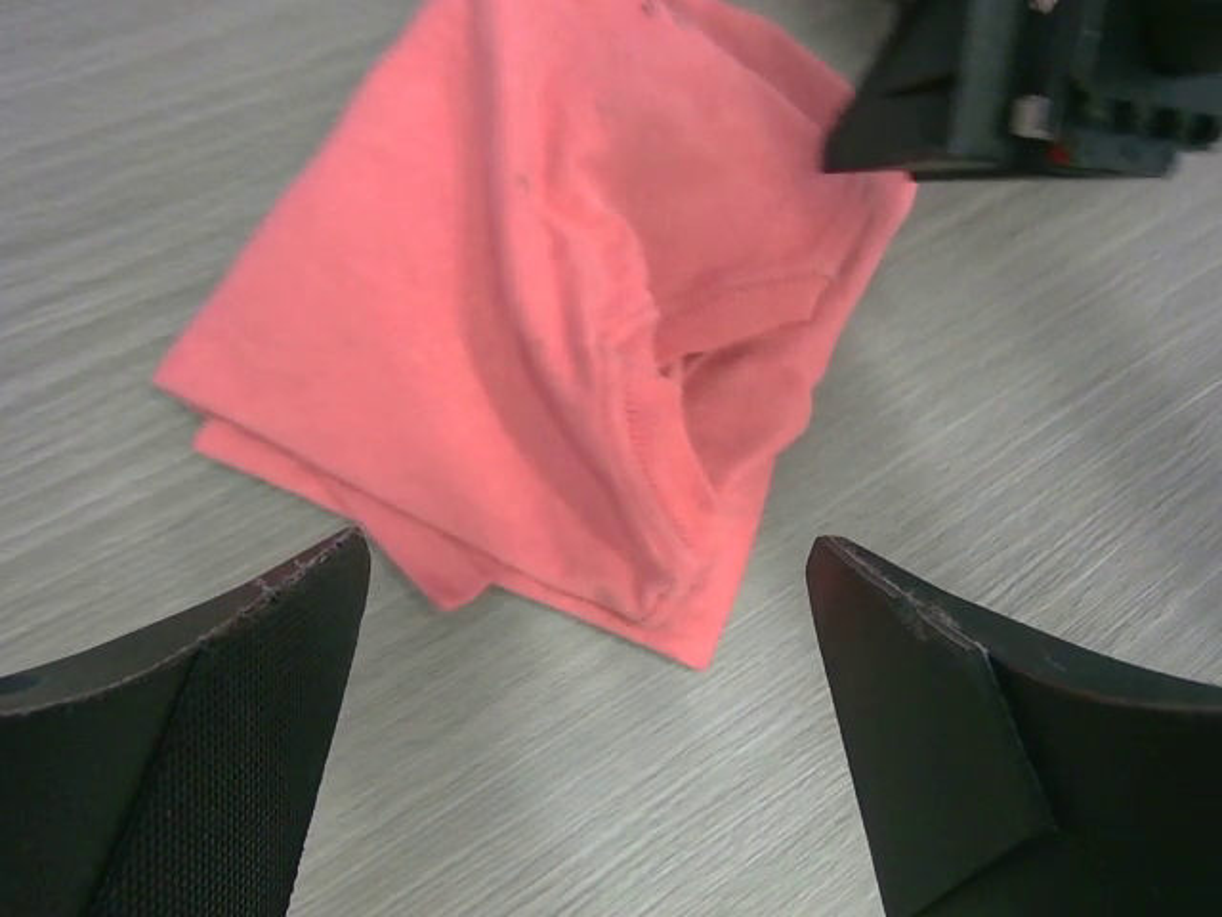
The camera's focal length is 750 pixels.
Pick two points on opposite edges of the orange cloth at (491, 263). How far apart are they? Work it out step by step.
Actual span ≈ 20.7 cm
Edges: (299, 179), (808, 402)
Span in the image = √((808 - 299)² + (402 - 179)²) = 556 px
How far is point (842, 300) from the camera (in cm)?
30.5
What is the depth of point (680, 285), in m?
0.290
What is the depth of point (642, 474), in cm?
23.8
